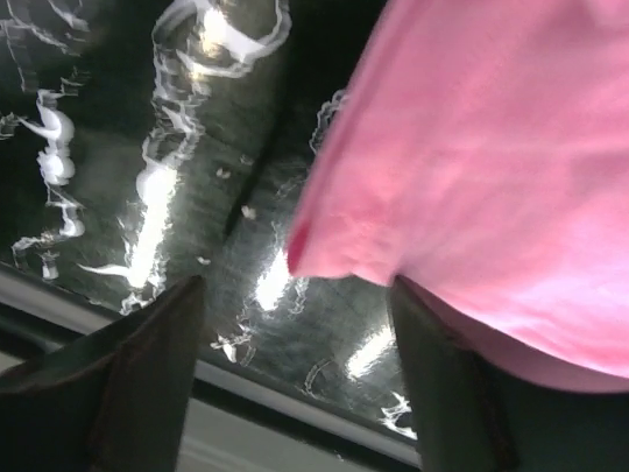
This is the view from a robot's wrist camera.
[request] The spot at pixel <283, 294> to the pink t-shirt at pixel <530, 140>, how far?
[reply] As the crow flies, the spot at pixel <283, 294> to the pink t-shirt at pixel <530, 140> is 9.3 cm.
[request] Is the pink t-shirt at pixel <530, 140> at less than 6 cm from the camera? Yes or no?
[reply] No.
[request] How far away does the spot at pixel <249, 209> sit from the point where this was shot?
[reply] From where the picture was taken, the spot at pixel <249, 209> is about 14.0 cm away.
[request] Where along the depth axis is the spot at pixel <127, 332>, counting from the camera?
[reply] The spot at pixel <127, 332> lies at roughly 9.5 cm from the camera.
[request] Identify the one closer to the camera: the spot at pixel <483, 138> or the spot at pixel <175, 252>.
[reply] Between the spot at pixel <483, 138> and the spot at pixel <175, 252>, the lens is nearest to the spot at pixel <483, 138>.
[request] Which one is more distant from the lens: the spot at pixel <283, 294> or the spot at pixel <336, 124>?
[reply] For the spot at pixel <283, 294> versus the spot at pixel <336, 124>, the deeper object is the spot at pixel <283, 294>.
